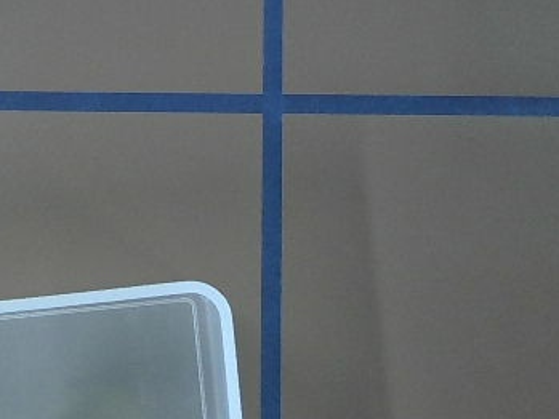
Question: Can you tell how far the point at (x=260, y=195) is from the camera? Tell me briefly.
Answer: Looks like 374 millimeters.

Question: What is the true 3D distance from the point at (x=538, y=259) to the point at (x=148, y=154)? Tell me briefly.
Answer: Straight line: 200 millimeters.

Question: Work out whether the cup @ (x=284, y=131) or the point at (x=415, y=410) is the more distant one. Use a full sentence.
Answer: I'd need a view that shows the cup, and this one doesn't.

Question: nearer the camera? the point at (x=122, y=199) or the box @ (x=223, y=333)
Tell me briefly.
Answer: The box @ (x=223, y=333).

